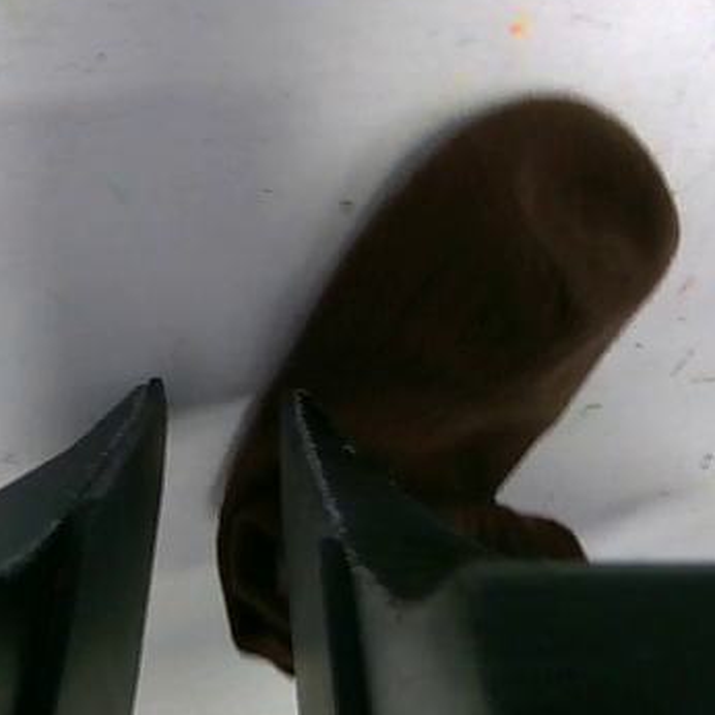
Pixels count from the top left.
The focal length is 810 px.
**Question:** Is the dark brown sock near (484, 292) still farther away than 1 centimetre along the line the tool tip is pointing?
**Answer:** Yes

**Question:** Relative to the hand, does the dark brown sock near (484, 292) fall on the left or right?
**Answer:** Right

